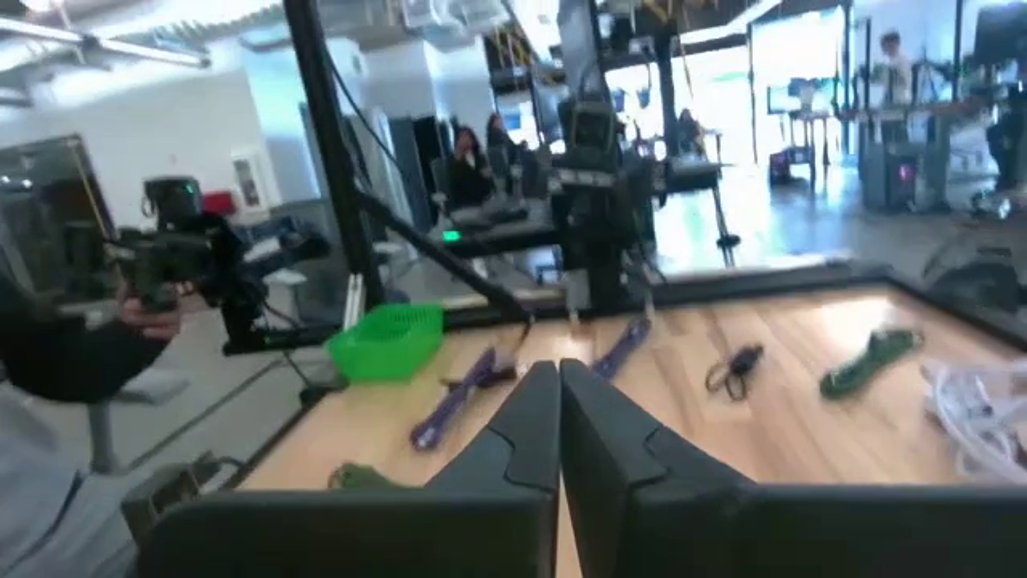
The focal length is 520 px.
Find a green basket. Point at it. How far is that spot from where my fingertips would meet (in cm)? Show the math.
Where the fingertips would meet: at (559, 381), depth ≈ 10.9 cm
Green basket: at (379, 352), depth ≈ 64.0 cm
Ahead = object depth − fingertip depth = 64.0 − 10.9 = 53.1 cm
Right of the fingertips ≈ -17.0 cm
Down from the fingertips ≈ 5.5 cm
Straight-line distance = √(ahead² + right² + down²) = √(53.1² + (-17.0)² + 5.5²) = 56.0 cm
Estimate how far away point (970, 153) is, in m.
3.97
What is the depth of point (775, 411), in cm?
45.2
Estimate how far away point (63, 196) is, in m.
4.26
